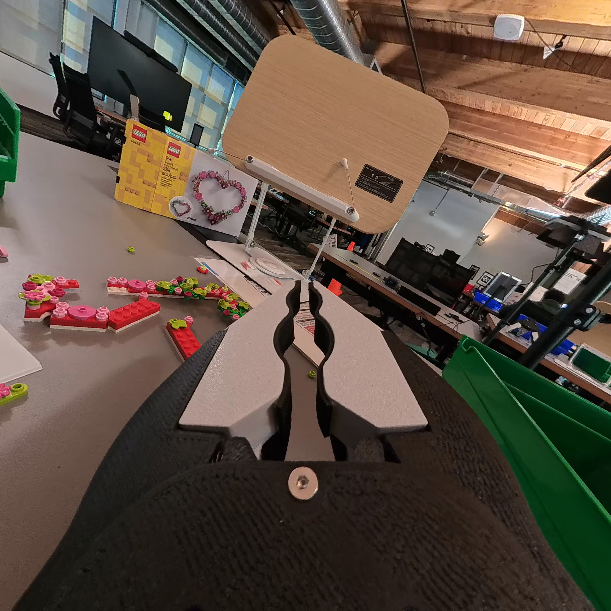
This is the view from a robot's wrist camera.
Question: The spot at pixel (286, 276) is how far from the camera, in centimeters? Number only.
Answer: 50.2

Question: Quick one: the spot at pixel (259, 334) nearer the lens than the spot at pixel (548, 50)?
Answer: yep

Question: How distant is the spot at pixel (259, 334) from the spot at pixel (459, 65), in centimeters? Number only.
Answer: 525.7

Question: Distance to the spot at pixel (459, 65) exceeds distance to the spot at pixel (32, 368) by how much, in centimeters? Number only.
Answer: 338.8

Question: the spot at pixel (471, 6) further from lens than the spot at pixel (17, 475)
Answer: yep

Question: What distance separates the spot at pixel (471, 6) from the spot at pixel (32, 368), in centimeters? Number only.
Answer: 411.4

